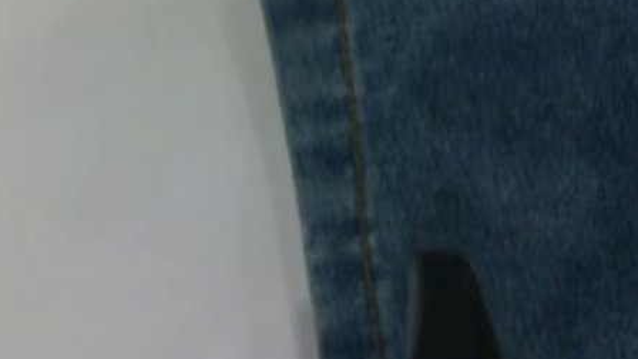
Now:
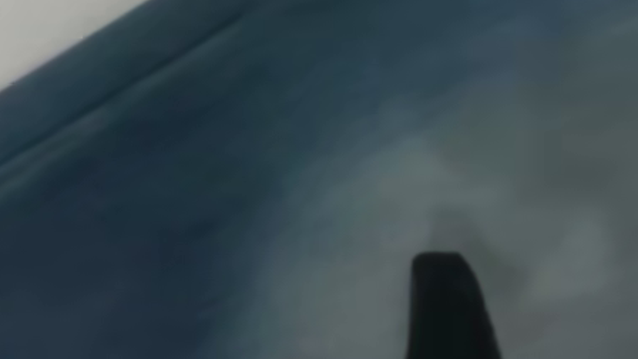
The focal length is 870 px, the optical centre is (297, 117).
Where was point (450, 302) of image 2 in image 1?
on the gripper
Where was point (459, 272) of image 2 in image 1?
on the gripper
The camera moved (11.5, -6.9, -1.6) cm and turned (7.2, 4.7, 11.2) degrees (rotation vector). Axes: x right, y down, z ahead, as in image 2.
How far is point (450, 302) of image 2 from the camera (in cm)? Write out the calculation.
In image 1: it moves with the camera, so can't triangulate
Depth ≈ 10.9 cm
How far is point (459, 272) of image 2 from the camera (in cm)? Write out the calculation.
In image 1: it moves with the camera, so can't triangulate
Depth ≈ 11.8 cm
